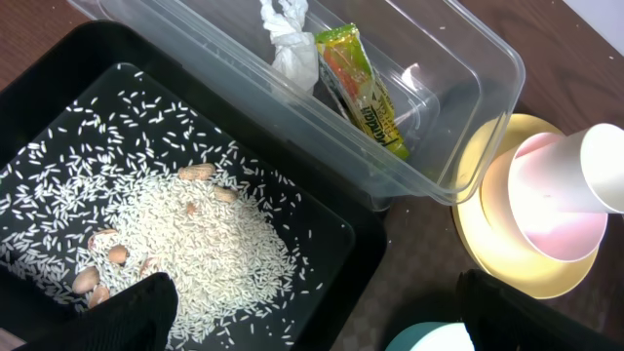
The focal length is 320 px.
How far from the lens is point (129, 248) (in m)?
0.226

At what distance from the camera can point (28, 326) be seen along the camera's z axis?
0.194 m

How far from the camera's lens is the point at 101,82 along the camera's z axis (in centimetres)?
24.1

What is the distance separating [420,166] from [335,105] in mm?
90

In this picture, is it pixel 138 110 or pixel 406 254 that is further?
pixel 406 254

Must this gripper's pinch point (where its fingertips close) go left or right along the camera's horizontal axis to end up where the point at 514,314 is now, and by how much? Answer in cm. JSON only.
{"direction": "right", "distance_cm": 4.3}

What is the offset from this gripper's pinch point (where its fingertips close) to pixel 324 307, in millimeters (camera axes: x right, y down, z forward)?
(9, 72, 159)

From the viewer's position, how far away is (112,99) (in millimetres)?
241

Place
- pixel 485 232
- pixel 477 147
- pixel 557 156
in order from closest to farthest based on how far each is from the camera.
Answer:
1. pixel 477 147
2. pixel 557 156
3. pixel 485 232

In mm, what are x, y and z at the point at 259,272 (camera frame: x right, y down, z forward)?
(-43, 76, 250)

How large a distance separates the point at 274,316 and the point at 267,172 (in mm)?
115

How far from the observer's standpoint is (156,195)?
237 millimetres

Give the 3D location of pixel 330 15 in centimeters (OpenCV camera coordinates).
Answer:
(1.5, -15.1, 29.5)

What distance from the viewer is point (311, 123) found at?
20.1 centimetres

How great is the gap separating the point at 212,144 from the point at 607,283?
0.443 m

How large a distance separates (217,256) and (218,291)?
2.5 cm

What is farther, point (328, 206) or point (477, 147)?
point (328, 206)

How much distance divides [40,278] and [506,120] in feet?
1.090

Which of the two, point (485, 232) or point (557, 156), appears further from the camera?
point (485, 232)

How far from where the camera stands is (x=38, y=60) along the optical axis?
20.0cm

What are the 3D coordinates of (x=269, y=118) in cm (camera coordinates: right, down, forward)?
(-3.4, -4.4, 23.9)

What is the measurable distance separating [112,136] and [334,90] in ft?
0.594

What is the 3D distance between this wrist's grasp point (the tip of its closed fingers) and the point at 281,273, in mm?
167

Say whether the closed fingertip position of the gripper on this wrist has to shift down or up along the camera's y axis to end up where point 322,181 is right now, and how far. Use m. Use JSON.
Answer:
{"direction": "up", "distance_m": 0.030}

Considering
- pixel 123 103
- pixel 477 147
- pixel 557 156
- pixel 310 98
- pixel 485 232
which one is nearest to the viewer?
pixel 310 98

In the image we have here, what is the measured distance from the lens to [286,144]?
0.259 meters

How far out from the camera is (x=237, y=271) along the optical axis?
0.245 metres
